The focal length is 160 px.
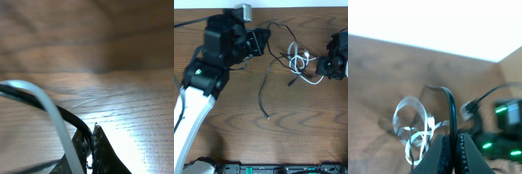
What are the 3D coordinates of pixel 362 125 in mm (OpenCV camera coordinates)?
(-170, 92, 394)

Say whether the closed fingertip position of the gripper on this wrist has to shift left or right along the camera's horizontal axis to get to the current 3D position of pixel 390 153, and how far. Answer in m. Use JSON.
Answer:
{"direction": "left", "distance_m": 0.119}

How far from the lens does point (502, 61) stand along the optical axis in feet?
3.084

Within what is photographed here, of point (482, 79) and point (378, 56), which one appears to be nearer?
point (378, 56)

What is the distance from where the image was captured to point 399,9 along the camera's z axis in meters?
0.446

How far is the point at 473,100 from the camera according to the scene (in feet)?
2.198

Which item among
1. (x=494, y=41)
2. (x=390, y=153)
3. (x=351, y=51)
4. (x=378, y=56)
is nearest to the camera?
(x=390, y=153)

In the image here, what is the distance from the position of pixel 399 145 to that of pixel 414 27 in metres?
0.362

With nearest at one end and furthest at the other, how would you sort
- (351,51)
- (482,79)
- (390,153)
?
(390,153), (351,51), (482,79)

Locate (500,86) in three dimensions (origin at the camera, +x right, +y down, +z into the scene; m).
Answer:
(0.371, -0.004, 0.860)

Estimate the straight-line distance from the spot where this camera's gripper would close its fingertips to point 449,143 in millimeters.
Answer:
7

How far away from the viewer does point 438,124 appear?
0.512 metres

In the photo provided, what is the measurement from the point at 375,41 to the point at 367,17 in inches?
3.40

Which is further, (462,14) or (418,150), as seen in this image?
(462,14)

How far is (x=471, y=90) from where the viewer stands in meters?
0.693

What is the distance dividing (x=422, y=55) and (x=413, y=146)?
1.091ft

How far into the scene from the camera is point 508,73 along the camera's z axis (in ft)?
2.989

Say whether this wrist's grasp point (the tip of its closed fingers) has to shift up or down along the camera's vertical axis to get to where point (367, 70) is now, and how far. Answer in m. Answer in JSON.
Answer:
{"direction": "up", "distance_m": 0.081}

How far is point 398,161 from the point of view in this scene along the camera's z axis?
0.399 metres

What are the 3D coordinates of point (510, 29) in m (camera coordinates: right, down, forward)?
(0.334, -0.255, 0.662)

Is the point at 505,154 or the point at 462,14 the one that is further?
the point at 462,14

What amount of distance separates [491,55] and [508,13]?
30.4cm

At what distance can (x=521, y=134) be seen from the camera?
270mm

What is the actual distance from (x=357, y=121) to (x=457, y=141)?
14.21 inches

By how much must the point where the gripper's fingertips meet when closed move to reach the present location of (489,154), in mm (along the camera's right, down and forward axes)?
(103, 105, 217)

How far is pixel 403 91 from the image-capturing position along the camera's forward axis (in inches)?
19.62

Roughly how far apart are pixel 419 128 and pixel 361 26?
336mm
